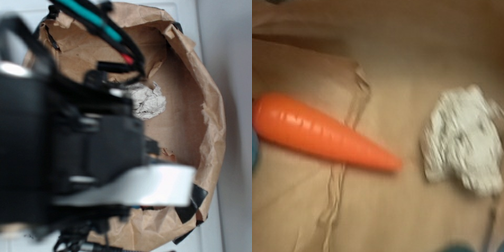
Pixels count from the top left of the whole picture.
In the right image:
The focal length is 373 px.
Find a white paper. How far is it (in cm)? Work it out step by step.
Location: (465, 139)
Opposite edges: (461, 182), (465, 88)
Size in the image = sqrt((465 - 461)^2 + (182 - 88)^2) = 94 px
Real size: about 5.5 cm
Depth = focal length * real size / size in the image = 373 * 5.5 / 94 = 21.8 cm
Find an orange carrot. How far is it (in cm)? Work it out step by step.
Location: (321, 132)
Opposite edges: (318, 157), (333, 117)
Size in the image = sqrt((333 - 318)^2 + (157 - 117)^2) = 43 px
Real size: about 2.6 cm
Depth = focal length * real size / size in the image = 373 * 2.6 / 43 = 22.6 cm
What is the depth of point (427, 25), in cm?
23.6
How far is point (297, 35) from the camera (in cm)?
24.5
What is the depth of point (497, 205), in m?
0.24
